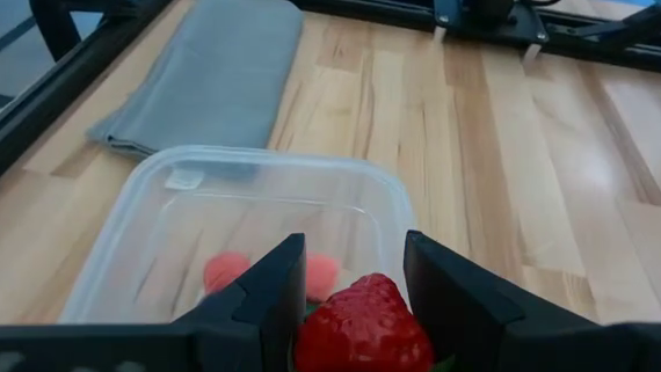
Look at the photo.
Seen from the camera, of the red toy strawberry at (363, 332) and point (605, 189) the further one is point (605, 189).
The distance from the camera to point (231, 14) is 37.3cm.
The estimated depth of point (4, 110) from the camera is 26.5cm.
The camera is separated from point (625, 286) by 25.2cm.
